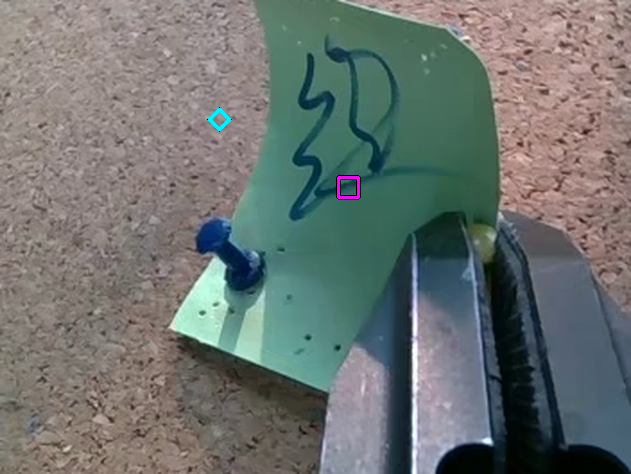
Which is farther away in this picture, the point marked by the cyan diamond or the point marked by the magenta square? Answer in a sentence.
The point marked by the cyan diamond sits farther back.
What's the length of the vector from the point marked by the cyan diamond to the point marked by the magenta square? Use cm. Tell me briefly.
Around 4.2 cm.
